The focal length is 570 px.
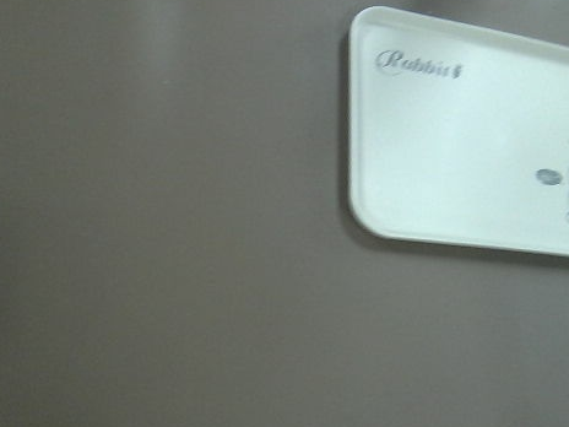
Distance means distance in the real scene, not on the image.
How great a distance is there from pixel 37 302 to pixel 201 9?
275mm

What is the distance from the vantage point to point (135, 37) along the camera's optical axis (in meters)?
0.47

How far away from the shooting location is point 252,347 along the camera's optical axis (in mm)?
403

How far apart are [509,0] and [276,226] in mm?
368

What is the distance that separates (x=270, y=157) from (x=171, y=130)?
0.261ft

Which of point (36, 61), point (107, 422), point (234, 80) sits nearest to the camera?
point (107, 422)

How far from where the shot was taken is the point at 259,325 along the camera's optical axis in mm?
410

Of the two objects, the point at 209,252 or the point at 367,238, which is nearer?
the point at 209,252

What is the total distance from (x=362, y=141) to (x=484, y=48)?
181mm

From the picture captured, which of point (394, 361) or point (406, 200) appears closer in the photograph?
point (394, 361)

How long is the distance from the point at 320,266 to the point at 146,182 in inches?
5.72

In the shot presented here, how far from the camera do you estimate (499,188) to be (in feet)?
1.67

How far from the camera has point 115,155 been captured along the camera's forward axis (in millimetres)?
429

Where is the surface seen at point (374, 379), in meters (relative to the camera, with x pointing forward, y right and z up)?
(0.418, 0.067, -0.124)

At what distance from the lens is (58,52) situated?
44.6cm

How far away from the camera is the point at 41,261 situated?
38.8 centimetres

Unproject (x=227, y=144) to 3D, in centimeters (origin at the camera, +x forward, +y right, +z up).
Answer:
(45.6, -4.5, 5.5)

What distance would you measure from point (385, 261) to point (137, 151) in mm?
210

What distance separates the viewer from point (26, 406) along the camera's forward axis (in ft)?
1.16

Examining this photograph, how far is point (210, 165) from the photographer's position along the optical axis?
1.461 ft

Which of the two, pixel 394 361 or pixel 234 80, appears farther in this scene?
pixel 234 80

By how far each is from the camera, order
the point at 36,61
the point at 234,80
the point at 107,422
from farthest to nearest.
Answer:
1. the point at 234,80
2. the point at 36,61
3. the point at 107,422

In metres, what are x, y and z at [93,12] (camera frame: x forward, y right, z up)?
(0.466, -0.151, 0.159)
